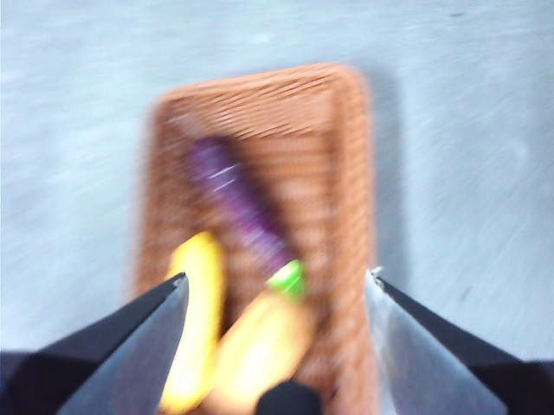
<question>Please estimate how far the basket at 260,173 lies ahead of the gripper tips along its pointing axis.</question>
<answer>9.2 in.</answer>
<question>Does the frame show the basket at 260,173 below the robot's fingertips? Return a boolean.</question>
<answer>False.</answer>
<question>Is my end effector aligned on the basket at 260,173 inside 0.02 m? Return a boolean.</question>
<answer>False</answer>
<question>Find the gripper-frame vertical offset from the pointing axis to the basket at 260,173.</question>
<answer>Down 1.2 in.</answer>
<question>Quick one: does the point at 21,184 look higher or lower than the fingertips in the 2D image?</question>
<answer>Higher.</answer>
